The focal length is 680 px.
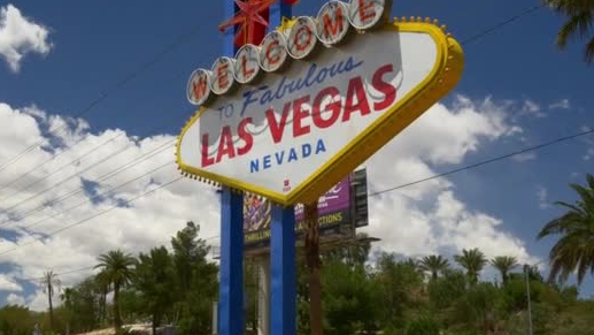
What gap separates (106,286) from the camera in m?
77.4

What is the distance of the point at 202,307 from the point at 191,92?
156 ft

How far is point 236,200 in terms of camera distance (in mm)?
15483

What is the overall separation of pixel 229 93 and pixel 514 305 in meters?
64.4

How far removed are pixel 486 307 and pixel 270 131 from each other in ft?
197

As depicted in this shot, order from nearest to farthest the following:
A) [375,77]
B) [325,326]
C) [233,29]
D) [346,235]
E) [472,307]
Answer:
1. [375,77]
2. [233,29]
3. [346,235]
4. [325,326]
5. [472,307]

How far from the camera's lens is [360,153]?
12.9 metres

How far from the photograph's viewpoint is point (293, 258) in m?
13.6

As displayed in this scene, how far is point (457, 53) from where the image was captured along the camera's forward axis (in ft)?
39.2

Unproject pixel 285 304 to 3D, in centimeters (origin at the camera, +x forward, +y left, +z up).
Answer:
(1328, 22, -266)

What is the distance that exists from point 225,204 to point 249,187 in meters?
1.17

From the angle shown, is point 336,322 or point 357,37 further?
point 336,322

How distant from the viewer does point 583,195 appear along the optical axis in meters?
31.0

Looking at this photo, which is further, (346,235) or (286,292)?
(346,235)

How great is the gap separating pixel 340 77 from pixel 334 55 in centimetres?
56

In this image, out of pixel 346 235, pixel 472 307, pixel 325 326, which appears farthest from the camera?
pixel 472 307

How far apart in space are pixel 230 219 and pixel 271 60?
12.0ft

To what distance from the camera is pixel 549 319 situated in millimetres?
63329

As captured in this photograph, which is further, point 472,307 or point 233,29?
point 472,307

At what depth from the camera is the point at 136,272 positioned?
68.8 meters

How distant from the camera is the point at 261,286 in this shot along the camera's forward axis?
46654mm

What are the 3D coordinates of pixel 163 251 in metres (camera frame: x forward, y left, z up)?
(67.37, 13.21, -8.31)

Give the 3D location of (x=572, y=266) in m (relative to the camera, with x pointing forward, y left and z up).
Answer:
(29.62, -11.86, -4.25)
